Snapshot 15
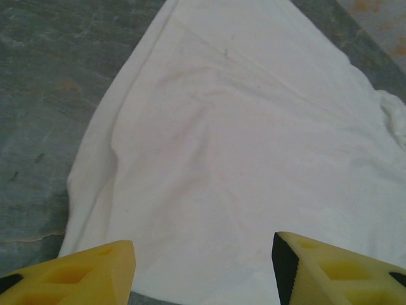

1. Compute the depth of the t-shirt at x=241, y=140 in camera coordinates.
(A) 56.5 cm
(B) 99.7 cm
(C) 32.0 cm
C
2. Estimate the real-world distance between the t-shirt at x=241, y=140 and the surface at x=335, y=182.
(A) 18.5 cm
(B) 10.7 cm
A
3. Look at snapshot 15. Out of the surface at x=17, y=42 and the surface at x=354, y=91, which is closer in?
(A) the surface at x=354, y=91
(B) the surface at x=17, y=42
B
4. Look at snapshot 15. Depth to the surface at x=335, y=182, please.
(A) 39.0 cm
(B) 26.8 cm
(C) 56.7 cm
A
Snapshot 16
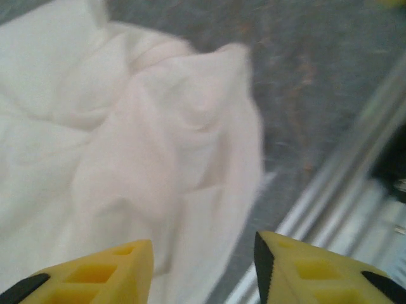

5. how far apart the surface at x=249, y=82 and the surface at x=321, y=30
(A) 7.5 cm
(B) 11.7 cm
B
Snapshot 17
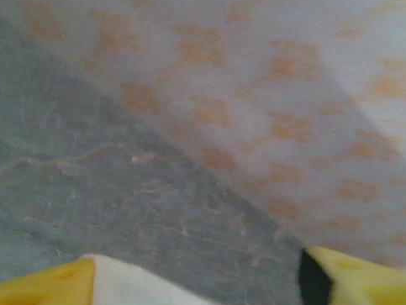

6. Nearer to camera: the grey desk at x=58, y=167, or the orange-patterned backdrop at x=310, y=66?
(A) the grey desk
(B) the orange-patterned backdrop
B
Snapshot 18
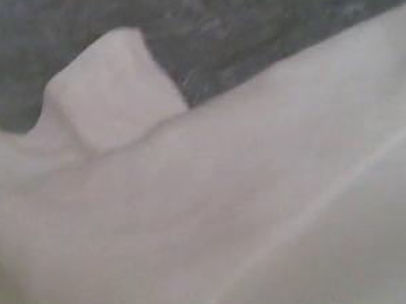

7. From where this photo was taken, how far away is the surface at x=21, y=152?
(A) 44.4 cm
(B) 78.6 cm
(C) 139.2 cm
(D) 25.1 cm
D
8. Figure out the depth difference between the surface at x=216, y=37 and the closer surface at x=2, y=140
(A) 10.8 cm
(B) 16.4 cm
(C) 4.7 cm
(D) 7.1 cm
A
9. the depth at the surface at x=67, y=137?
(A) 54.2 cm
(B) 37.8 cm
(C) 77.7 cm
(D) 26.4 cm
D
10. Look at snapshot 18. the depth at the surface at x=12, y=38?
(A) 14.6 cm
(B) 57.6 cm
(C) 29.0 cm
C
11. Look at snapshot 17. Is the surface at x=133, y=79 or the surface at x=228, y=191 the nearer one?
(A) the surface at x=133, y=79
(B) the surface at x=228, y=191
A
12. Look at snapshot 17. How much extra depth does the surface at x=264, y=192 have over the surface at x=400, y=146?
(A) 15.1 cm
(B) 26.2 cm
A
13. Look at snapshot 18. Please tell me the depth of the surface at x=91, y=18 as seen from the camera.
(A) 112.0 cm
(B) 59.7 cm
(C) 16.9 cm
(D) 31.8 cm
D
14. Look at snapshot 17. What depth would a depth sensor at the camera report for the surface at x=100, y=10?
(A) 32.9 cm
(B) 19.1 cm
A
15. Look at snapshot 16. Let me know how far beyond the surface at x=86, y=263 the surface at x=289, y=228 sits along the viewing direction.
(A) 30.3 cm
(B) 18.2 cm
B
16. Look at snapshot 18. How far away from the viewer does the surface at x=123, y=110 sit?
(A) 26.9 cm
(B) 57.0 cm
A
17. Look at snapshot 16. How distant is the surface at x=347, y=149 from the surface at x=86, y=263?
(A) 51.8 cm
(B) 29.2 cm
B
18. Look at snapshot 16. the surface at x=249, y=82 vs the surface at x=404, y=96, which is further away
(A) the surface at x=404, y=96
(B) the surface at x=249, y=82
A
